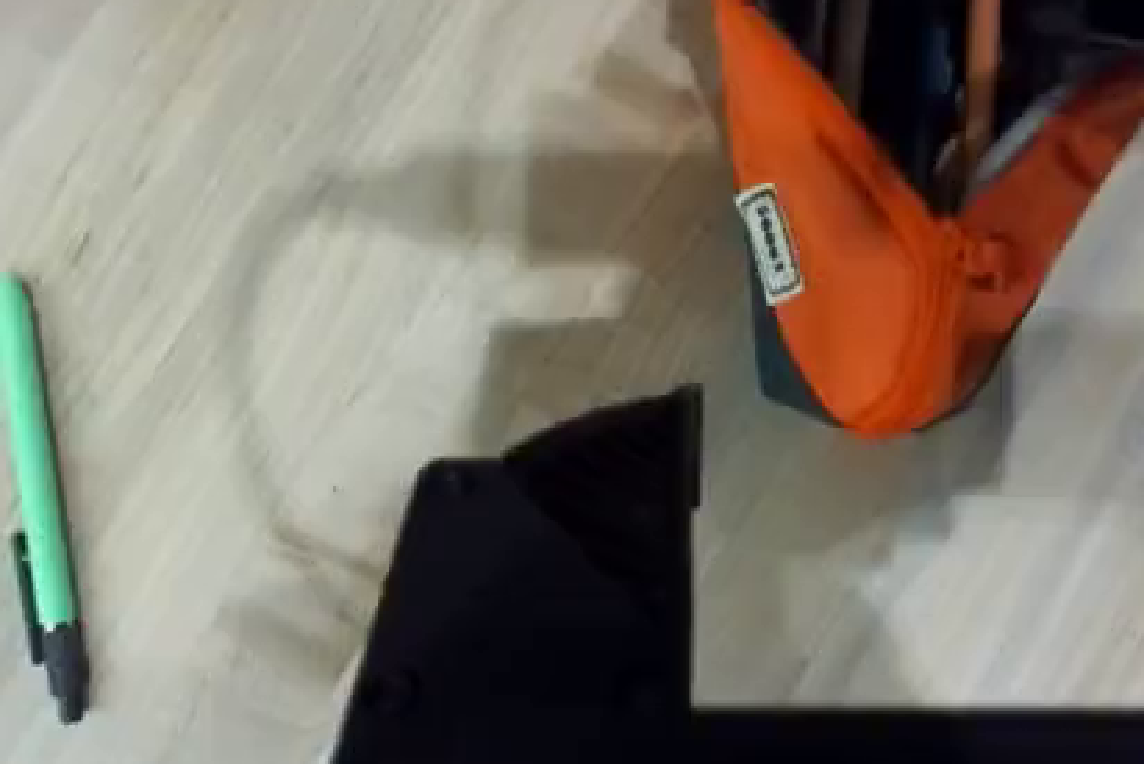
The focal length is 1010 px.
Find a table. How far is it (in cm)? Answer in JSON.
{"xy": [323, 101], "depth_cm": 33.9}
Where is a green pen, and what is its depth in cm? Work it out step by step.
Position in the image: (34, 487)
Endpoints: (0, 277), (69, 724)
Size in the image = sqrt((69 - 0)**2 + (724 - 277)**2) = 452 px
Real size ~ 14.6 cm
Distance from the camera = focal length * real size / size in the image = 1010 * 14.6 / 452 = 32.6 cm
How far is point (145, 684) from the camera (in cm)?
33.9
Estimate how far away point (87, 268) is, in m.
0.331
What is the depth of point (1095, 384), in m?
0.382
